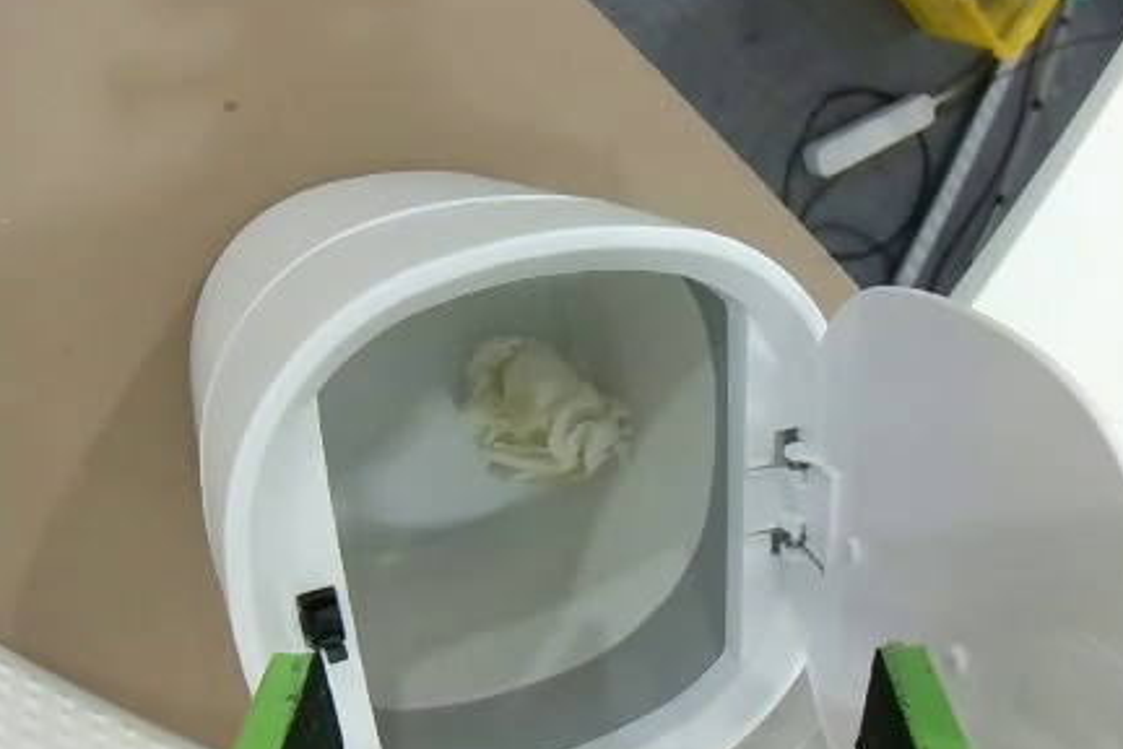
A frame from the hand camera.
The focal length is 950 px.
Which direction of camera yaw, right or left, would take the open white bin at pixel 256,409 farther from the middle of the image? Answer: right
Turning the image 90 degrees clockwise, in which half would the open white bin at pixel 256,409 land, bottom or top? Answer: top
